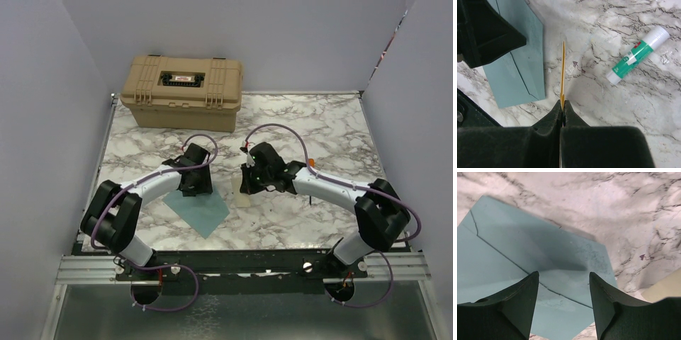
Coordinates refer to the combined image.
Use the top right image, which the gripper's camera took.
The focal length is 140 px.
[request] what is distance of the envelope at x=524, y=70 to the camera
[reply] It's roughly 0.244 meters from the lens.
[request] Say the depth of pixel x=486, y=5.
[reply] Close to 0.129 meters.
[request] Is the separation between pixel x=480, y=120 and the camera under 0.2 meters?
[reply] no
